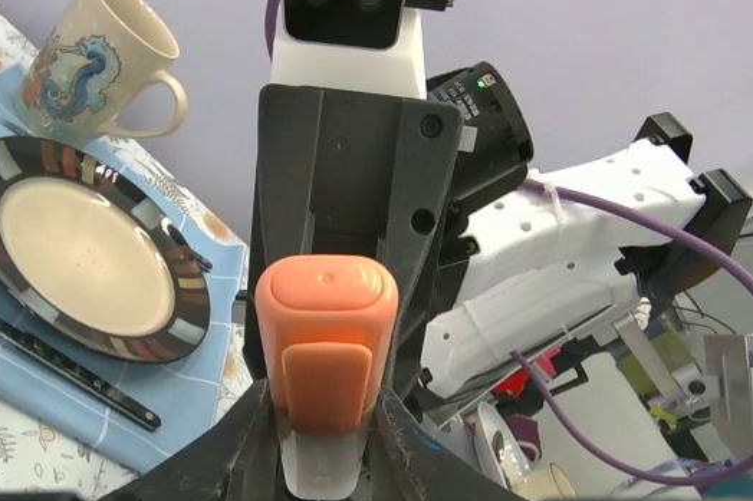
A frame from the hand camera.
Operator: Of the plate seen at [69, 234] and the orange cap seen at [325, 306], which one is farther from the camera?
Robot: plate
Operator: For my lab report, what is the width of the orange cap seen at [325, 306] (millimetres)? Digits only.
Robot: 24
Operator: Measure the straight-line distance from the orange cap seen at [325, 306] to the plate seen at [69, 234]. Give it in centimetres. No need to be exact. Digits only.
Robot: 42
